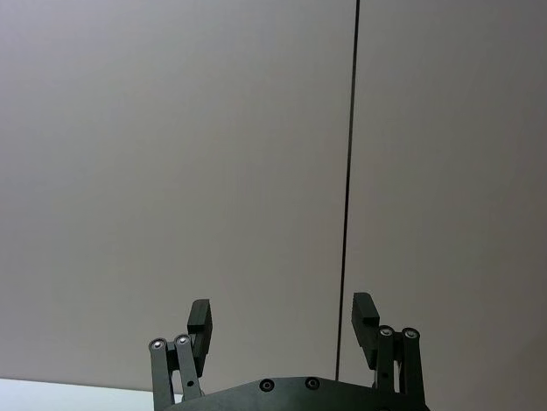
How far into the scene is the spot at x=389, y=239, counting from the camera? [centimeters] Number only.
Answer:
44.1
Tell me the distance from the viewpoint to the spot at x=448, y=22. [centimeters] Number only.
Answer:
38.6
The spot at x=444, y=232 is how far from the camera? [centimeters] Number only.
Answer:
43.1
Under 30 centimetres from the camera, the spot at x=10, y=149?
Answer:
no
